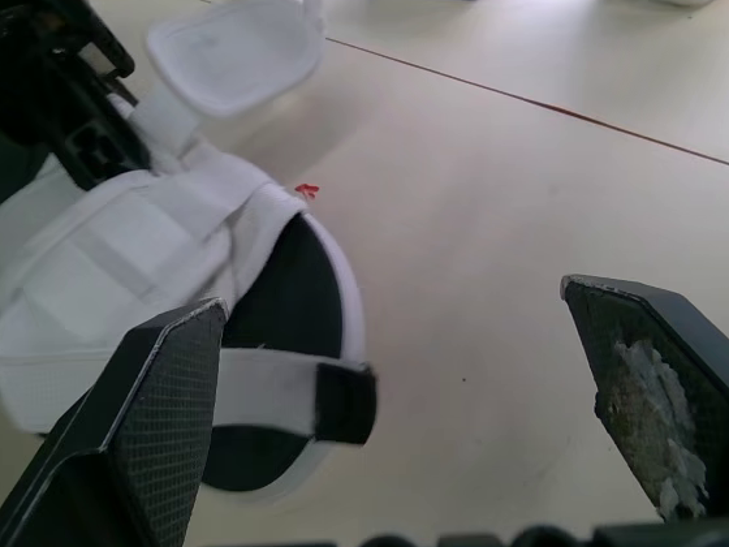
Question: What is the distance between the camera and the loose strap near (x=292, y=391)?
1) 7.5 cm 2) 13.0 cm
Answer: 2)

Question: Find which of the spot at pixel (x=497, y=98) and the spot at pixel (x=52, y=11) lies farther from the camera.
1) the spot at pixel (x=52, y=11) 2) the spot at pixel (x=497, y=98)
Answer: 2)

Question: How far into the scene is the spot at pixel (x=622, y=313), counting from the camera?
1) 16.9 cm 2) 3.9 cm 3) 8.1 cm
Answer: 3)

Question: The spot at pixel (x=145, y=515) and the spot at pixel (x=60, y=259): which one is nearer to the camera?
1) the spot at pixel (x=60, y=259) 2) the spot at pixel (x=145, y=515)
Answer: 2)

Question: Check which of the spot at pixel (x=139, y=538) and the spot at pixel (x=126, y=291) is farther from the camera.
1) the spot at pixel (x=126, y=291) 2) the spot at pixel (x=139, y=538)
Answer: 1)

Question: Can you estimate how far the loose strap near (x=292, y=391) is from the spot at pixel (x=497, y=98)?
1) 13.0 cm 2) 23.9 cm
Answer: 2)

